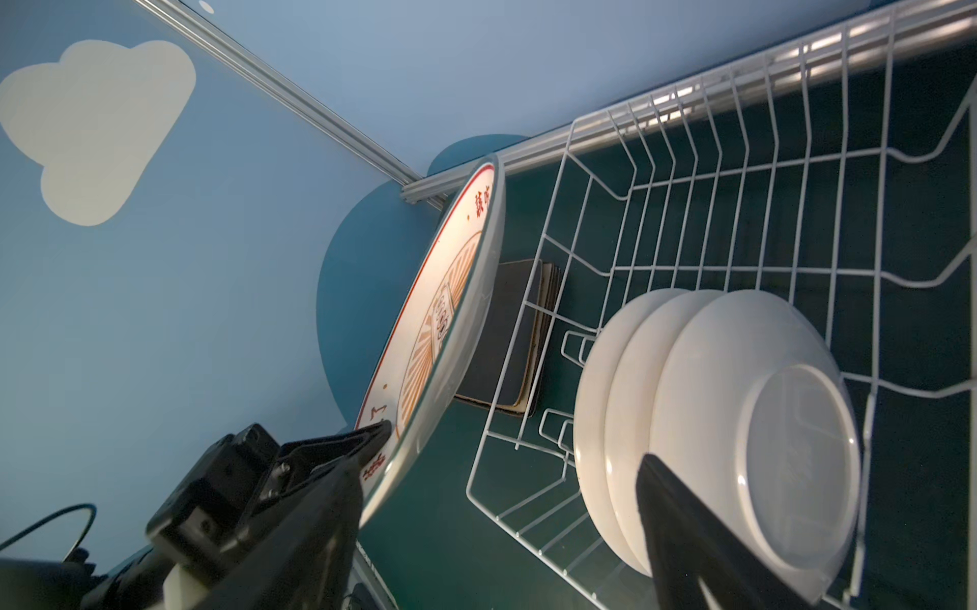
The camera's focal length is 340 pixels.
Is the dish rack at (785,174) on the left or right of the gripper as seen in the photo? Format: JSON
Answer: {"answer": "right"}
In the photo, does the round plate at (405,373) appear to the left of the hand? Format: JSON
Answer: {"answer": true}
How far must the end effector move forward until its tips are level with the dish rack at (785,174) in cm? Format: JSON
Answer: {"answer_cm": 29.9}
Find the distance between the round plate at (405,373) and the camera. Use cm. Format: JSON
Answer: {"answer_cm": 26.2}
